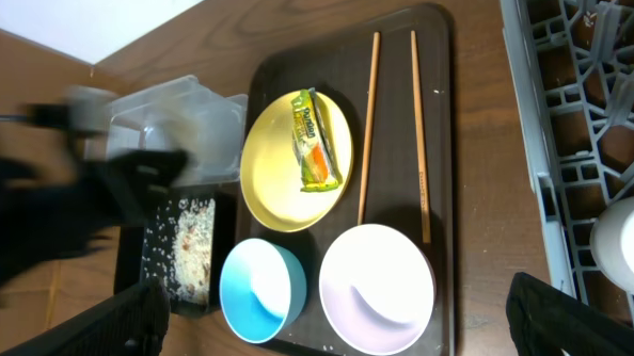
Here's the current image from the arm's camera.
L/R of the yellow plate near (287, 210) w.r.t. gripper: Left
remaining stroke from fingertips to the yellow plate near (287, 210): 32.6cm
the cup near (264, 290) left-right relation to gripper: Left
